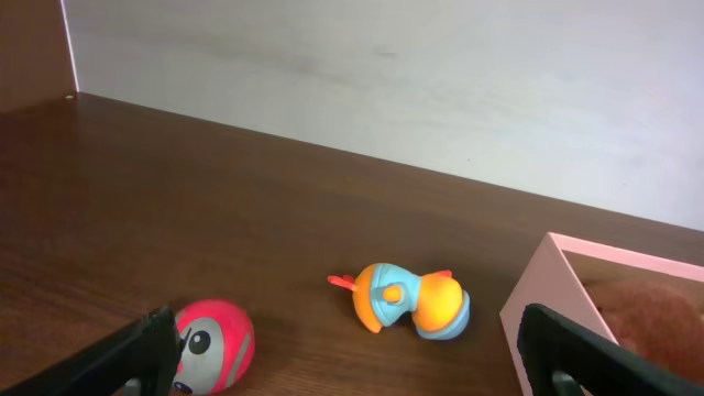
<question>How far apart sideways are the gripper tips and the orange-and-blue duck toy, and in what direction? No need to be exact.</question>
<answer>Right: 3 cm</answer>
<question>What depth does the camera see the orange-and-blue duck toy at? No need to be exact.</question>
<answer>28 cm</answer>
